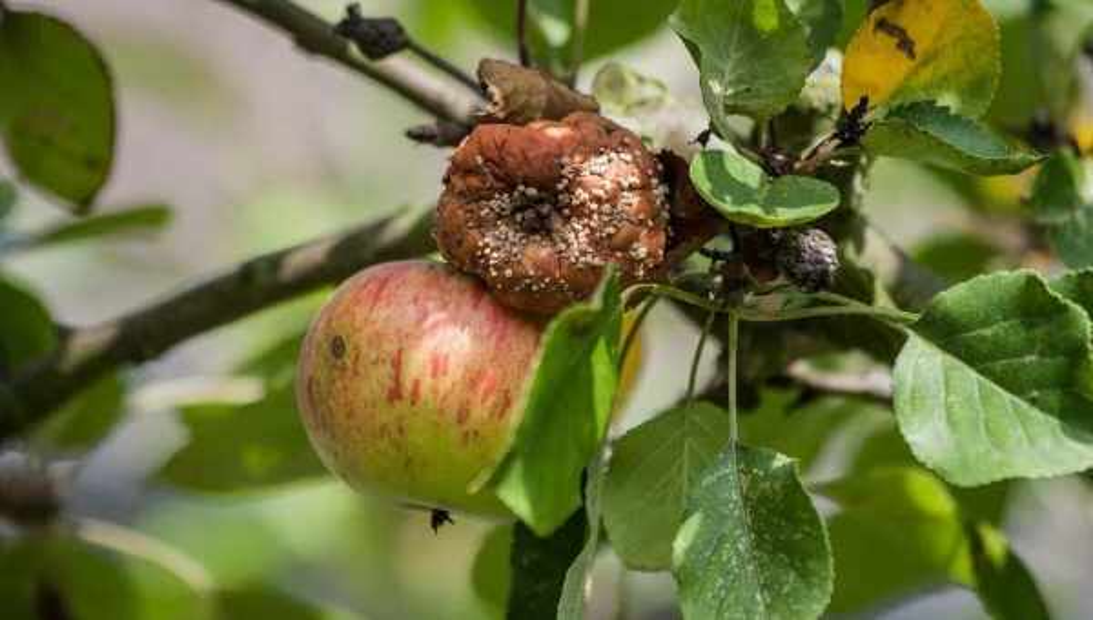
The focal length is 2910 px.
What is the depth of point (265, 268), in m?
0.82
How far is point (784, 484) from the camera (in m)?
0.60
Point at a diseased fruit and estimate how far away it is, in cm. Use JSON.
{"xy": [416, 383], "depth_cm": 62.7}
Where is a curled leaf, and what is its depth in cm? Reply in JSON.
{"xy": [527, 93], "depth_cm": 64.0}
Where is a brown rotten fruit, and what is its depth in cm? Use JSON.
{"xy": [552, 208], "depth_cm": 63.2}
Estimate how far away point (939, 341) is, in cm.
61.0
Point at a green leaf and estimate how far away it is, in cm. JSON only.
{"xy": [563, 411], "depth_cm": 57.2}
